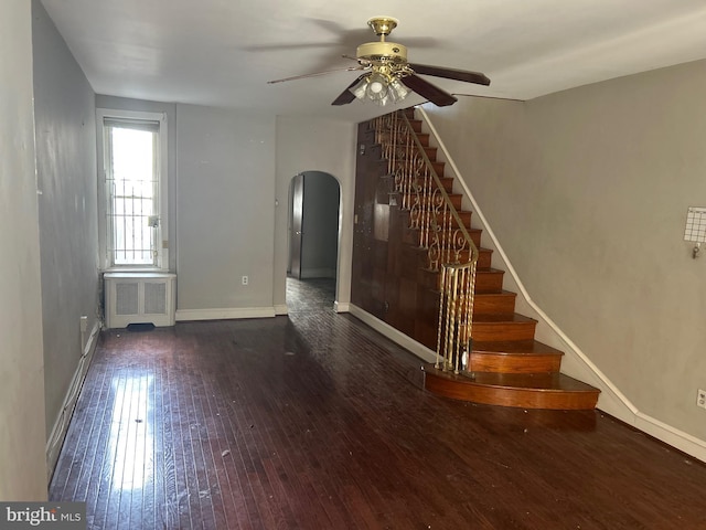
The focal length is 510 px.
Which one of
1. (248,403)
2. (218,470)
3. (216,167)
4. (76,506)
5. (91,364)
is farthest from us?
(216,167)

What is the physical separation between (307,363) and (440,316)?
139cm

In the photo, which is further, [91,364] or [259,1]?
[91,364]

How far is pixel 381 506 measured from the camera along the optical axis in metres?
2.73

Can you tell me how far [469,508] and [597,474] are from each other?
988 mm

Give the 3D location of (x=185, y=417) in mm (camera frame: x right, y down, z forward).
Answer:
(-1215, 1110, 3695)

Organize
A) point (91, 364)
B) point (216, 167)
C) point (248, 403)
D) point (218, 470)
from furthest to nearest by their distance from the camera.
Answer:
point (216, 167) > point (91, 364) > point (248, 403) > point (218, 470)

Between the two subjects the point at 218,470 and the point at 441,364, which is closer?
the point at 218,470

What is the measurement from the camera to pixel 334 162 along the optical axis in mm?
7113

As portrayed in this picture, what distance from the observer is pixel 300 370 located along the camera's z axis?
4.81 m

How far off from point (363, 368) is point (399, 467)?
1.85m

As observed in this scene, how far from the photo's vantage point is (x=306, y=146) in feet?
22.8

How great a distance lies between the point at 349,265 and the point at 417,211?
6.79 ft

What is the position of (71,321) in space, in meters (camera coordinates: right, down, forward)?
(-2.17, 0.44, 3.92)

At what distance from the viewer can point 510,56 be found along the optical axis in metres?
3.56

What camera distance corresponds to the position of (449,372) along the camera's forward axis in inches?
175

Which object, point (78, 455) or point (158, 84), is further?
point (158, 84)

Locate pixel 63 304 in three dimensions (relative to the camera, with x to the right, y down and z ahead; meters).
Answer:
(-2.05, 0.28, 3.59)

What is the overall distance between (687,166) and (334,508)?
3.19 meters

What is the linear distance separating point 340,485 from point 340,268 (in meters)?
4.58

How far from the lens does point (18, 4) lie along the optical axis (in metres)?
1.63

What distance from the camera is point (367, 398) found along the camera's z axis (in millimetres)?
4207

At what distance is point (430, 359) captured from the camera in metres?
5.14
